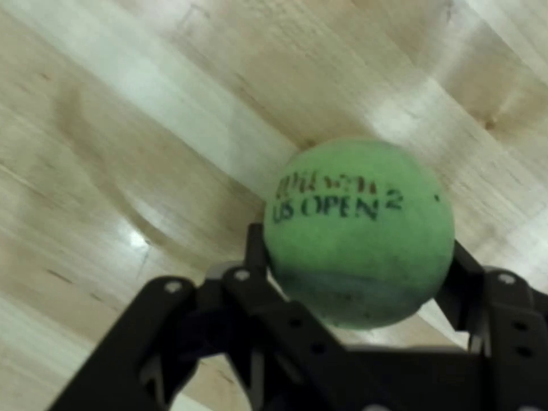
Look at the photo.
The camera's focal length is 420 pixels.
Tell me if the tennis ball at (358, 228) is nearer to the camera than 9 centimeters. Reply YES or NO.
NO

